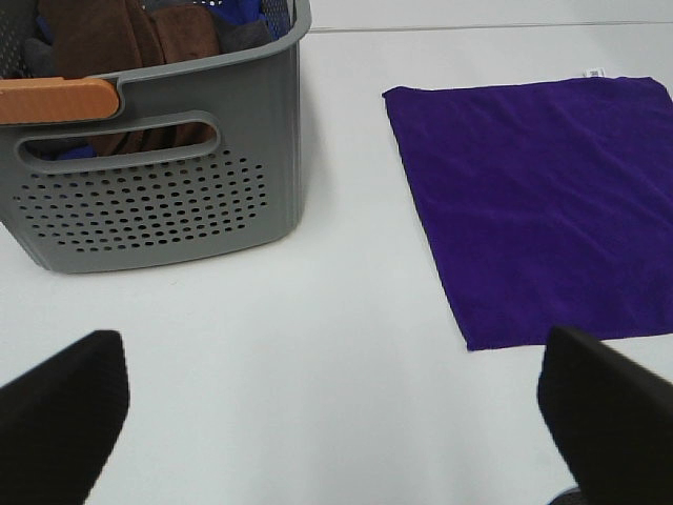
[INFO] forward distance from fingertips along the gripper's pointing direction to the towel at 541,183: 387 millimetres.
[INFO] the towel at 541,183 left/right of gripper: Right.
